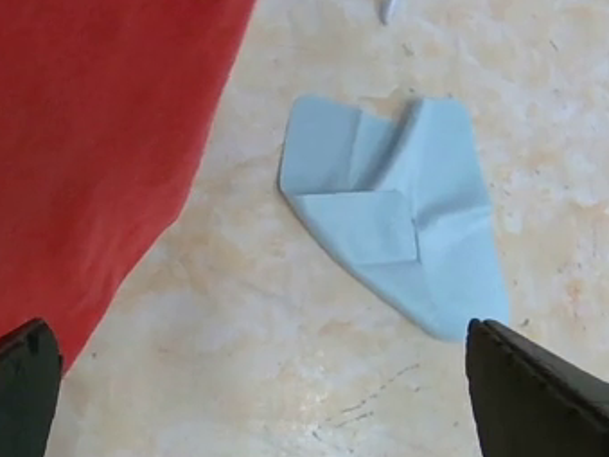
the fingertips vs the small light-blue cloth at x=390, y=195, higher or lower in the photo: lower
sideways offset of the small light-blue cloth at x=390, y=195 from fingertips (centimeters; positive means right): 6.7
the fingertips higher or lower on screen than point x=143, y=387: higher
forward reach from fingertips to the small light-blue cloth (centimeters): 18.1
